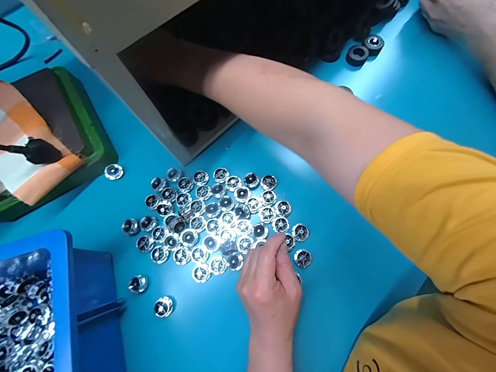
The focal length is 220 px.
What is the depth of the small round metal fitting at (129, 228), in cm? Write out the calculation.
Edges: (121, 228), (140, 228)
Physical size ≈ 2.9 cm
Apparent size = 140 - 121 = 19 px
Depth = focal length × physical size / apparent size = 220 × 2.9 / 19 = 33.6 cm
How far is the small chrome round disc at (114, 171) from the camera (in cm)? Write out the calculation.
Edges: (104, 172), (124, 172)
Physical size ≈ 3.3 cm
Apparent size = 124 - 104 = 20 px
Depth = focal length × physical size / apparent size = 220 × 3.3 / 20 = 36.3 cm
